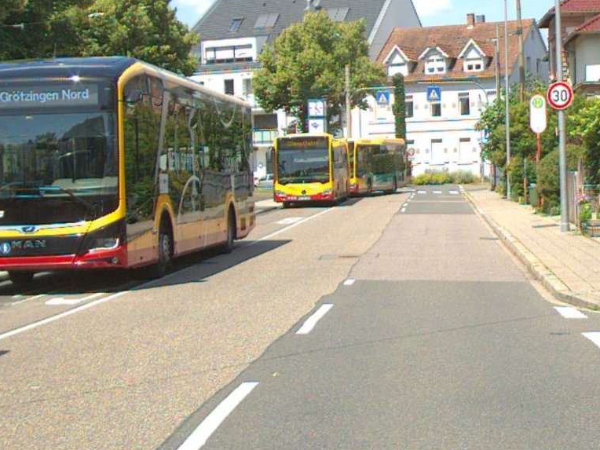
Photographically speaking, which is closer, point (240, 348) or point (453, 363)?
point (453, 363)

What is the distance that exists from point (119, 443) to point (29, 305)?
9500 mm

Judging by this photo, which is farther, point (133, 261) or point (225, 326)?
point (133, 261)

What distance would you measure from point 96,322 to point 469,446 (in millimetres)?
7987

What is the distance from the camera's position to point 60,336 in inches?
511

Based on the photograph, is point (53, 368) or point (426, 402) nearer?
point (426, 402)

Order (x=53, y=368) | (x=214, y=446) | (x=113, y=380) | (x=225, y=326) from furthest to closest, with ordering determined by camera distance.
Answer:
(x=225, y=326)
(x=53, y=368)
(x=113, y=380)
(x=214, y=446)

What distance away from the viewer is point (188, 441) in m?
7.47

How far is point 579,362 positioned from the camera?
31.8 ft

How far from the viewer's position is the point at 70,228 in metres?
18.1

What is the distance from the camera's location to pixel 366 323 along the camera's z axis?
43.3 feet

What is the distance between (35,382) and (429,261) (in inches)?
518

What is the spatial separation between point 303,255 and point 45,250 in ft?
25.4

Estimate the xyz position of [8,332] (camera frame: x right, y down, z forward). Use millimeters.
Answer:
(-2987, 1052, 13619)

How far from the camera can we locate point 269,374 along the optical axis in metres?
9.72

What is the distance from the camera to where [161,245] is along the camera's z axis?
20166 mm

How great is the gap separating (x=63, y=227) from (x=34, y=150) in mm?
2457

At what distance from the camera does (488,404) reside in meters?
8.03

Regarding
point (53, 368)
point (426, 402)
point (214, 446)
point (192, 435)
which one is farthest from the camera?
point (53, 368)

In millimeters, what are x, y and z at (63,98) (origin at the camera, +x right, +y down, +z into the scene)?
(-3295, -1700, 18292)

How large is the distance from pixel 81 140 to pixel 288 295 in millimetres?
4670

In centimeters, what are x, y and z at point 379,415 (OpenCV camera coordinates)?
(50, 113, 791)

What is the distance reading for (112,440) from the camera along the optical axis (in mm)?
7555
